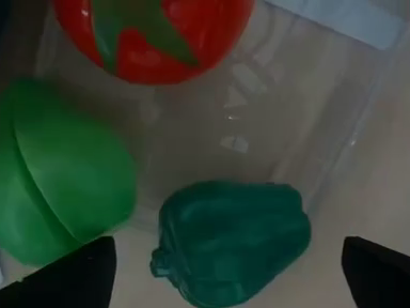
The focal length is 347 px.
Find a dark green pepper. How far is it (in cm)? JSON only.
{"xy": [230, 243], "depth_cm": 11.7}
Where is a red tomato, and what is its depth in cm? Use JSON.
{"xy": [150, 35], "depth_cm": 8.2}
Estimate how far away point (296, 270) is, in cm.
16.9
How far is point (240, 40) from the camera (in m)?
0.13
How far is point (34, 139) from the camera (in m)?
0.10
